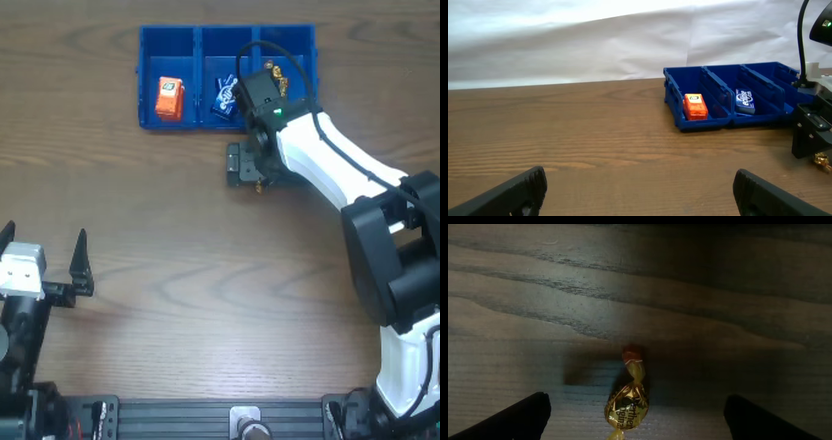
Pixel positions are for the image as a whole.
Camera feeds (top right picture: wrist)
The gripper needs to line up with the orange candy at pixel (694, 106); what side-to-side move does that take?
A) 0.098 m left
B) 0.098 m right
B
Question for the scene: gripper goes 0.65 m ahead in its facing direction — is the orange candy at pixel (694, 106) still beyond it?
A) Yes
B) No
B
